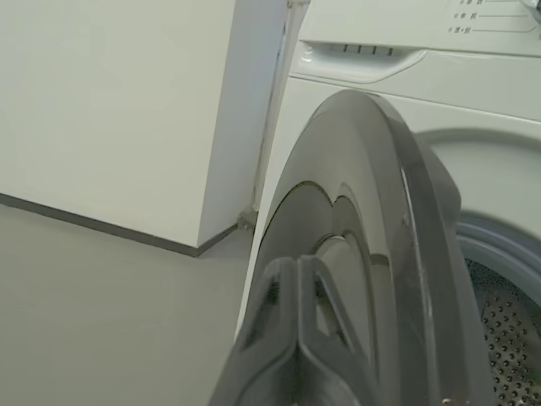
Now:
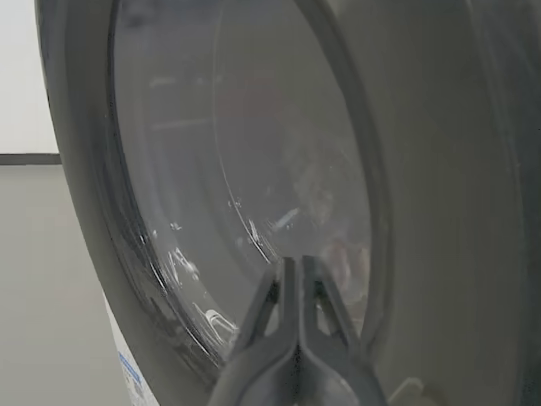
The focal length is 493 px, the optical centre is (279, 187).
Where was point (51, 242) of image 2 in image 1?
[134, 348]
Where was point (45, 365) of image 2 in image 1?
out of view
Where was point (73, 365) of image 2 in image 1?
out of view
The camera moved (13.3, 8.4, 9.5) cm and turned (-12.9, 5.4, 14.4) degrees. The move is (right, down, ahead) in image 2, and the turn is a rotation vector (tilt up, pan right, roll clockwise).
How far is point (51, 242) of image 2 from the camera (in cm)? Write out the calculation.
In image 1: (134, 348)
Lens distortion: small
Without the rotation = (134, 348) rotated by (12.9, -5.4, -14.4) degrees = (122, 271)
Parallax in x = 122 − 51 = 71 px
Pixels from centre = 122 − 279 = -157 px
Depth = (focal length × move right − pixels from centre × move ahead) / parallax = (493 × 13.3 − (-157) × 9.5) / 71 = (6556.9 − (-1491.5)) / 71 = 8048.4 / 71 = 113.4 cm
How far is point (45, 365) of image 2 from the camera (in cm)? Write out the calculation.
In image 1: out of view, so can't triangulate
Depth by eye ≈ 76.9 cm
